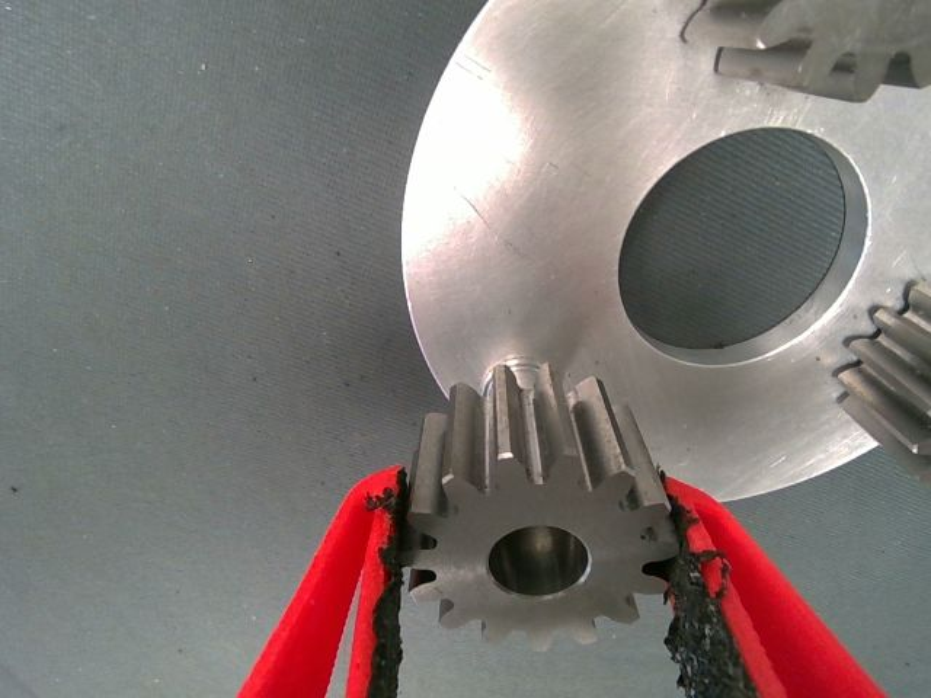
[request] Can I get the width of the larger gear at (538, 515) in cm? Just the number.
[reply] 3.6
[request] Depth to the larger gear at (538, 515), please. I need it in cm. Just the number.
[reply] 8.0
